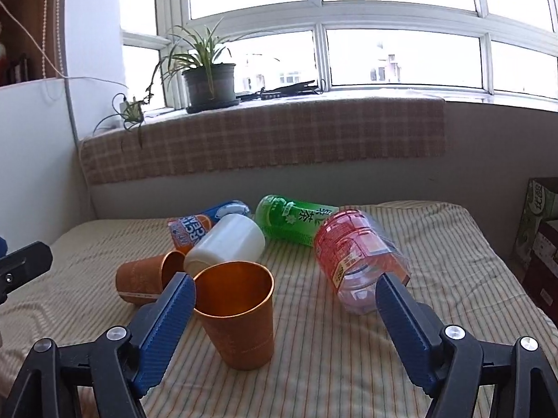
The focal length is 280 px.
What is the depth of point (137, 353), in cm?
6.4
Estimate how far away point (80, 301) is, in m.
0.310
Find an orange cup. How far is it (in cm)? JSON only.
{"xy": [236, 293], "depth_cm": 24.8}
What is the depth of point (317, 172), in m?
0.598
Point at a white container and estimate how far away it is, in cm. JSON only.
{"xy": [236, 237], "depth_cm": 32.8}
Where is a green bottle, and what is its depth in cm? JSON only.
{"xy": [284, 219], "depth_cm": 39.9}
